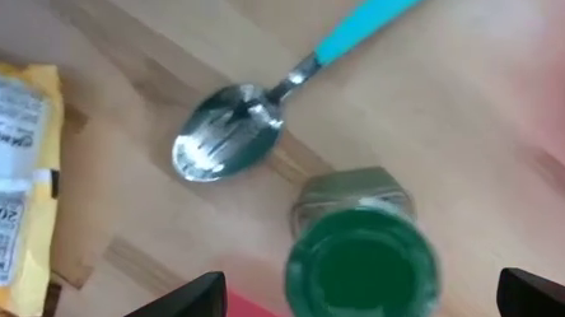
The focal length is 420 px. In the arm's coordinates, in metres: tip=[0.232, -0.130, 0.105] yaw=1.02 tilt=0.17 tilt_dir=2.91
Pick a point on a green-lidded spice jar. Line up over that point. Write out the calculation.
Green-lidded spice jar: pixel (360, 271)
Going straight down, the gripper lands at: (371, 280)
Error right in the image ≈ -0.003 m
Error up in the image ≈ 0.003 m
Image right, in the arm's axes = (cos(yaw), sin(yaw)) = (cos(1.02), sin(1.02)) = (0.523, 0.852)
Image up, in the arm's axes = (-sin(yaw), cos(yaw)) = (-0.852, 0.523)
Move = error right · image right + error up · image up = -0.003 · (0.523, 0.852) + 0.003 · (-0.852, 0.523) = (-0.004, -0.001) m
Target = tip + move = (0.232, -0.130) + (-0.004, -0.001) = (0.228, -0.131) m
Length of the move = √((-0.004)² + (-0.001)²) = 0.004 m
Already lined up (within 0.02 m)? 0.004 < 0.02, so yes
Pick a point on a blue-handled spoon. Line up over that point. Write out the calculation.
Blue-handled spoon: pixel (271, 99)
Going straight down, the gripper lands at: (371, 280)
Error right in the image ≈ -0.048 m
Error up in the image ≈ 0.059 m
Image right, in the arm's axes = (cos(yaw), sin(yaw)) = (cos(1.02), sin(1.02)) = (0.523, 0.852)
Image up, in the arm's axes = (-sin(yaw), cos(yaw)) = (-0.852, 0.523)
Move = error right · image right + error up · image up = -0.048 · (0.523, 0.852) + 0.059 · (-0.852, 0.523) = (-0.075, -0.010) m
Target = tip + move = (0.232, -0.130) + (-0.075, -0.010) = (0.157, -0.140) m
Length of the move = √((-0.075)² + (-0.010)²) = 0.076 m
Already lined up (within 0.02 m)? 0.076 ≥ 0.02, so no
